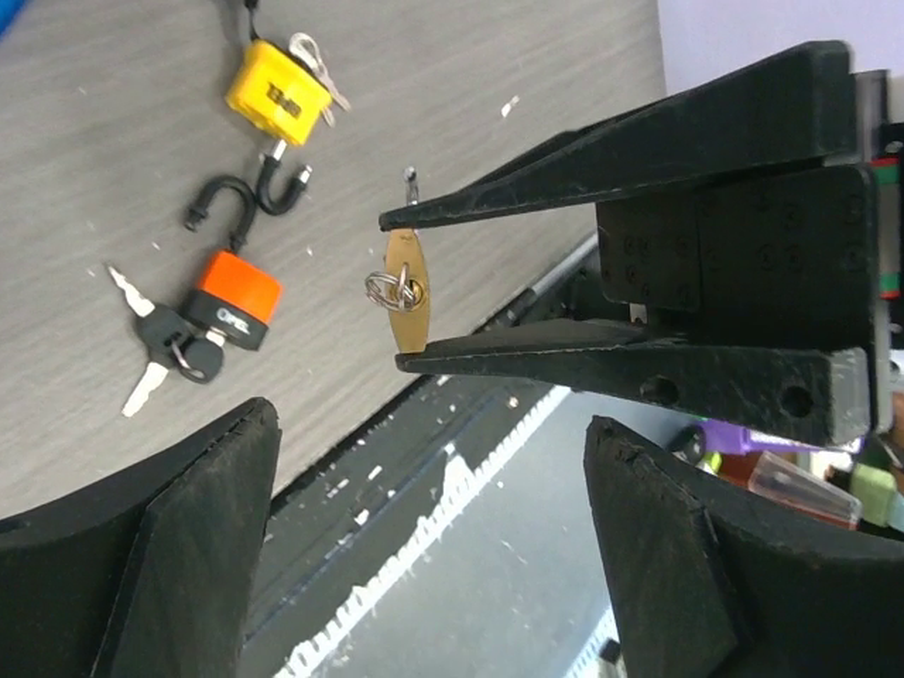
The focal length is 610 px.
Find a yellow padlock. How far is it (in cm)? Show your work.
Pixel: (277, 95)
Edges: (257, 124), (297, 63)
Size in pixels = √((297 - 257)² + (124 - 63)²) = 73 px
Real size ≈ 4.0 cm
Depth = focal length · real size / size in pixels = 610 · 4.0 / 73 = 33.4 cm
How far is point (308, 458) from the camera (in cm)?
41.3
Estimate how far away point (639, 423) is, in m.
0.765
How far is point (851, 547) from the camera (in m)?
0.067
